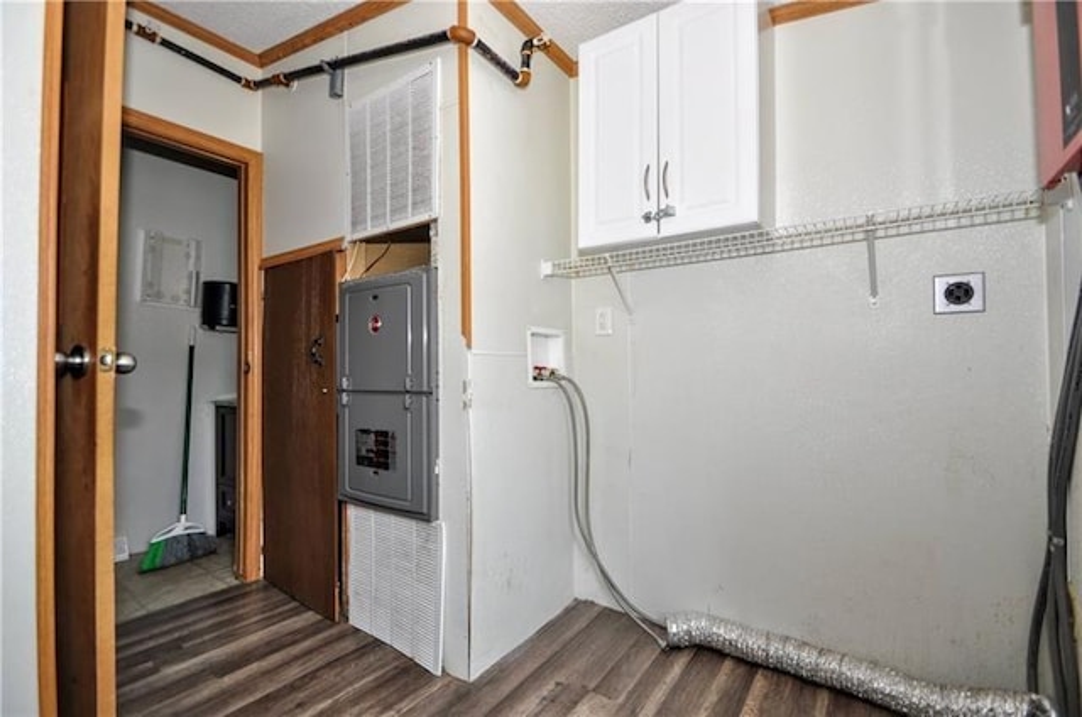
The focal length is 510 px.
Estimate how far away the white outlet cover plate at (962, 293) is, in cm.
168.9
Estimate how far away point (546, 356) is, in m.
2.365
